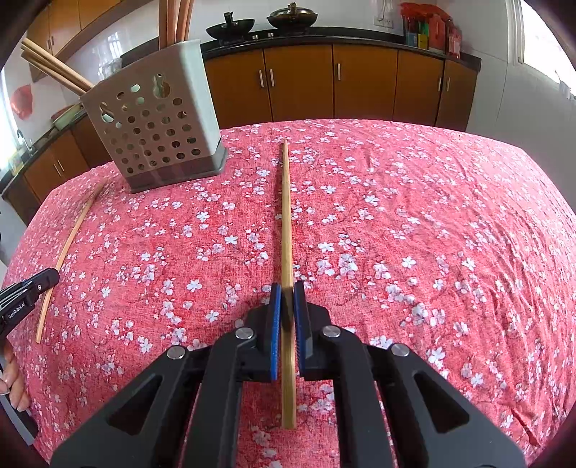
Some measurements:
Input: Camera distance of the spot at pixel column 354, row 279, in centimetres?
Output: 13.1 centimetres.
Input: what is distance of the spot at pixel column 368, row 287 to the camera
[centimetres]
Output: Approximately 12.7 centimetres.
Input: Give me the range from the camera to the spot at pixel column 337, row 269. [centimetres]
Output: Looks like 13.7 centimetres.
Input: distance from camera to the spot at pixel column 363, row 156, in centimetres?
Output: It's roughly 22.1 centimetres from the lens.
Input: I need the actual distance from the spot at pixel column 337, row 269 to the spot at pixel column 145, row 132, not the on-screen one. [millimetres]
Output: Best guess: 212 millimetres.
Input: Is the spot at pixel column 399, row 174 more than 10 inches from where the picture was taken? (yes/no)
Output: no
